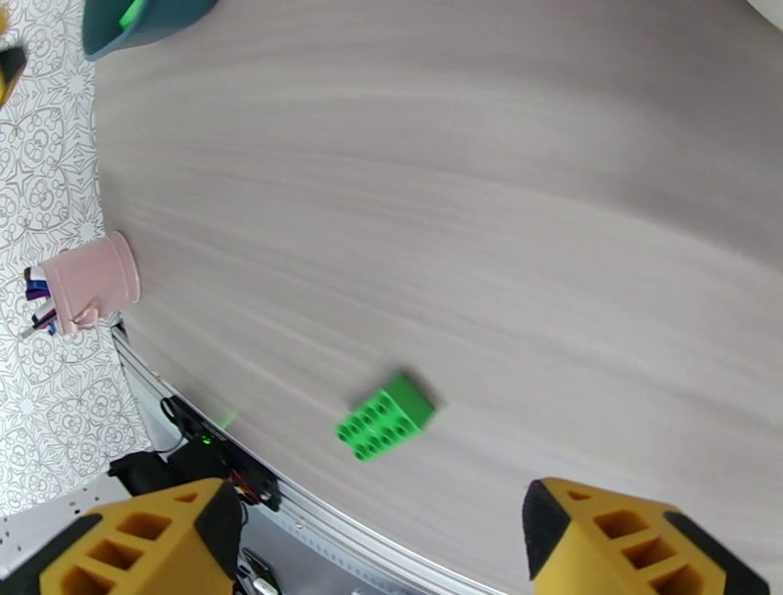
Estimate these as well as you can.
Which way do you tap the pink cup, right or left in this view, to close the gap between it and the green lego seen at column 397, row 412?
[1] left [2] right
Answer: [2]
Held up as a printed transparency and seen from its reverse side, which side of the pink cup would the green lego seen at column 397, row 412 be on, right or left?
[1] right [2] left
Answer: [2]
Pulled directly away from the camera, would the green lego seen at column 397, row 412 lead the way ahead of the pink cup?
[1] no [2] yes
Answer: [1]
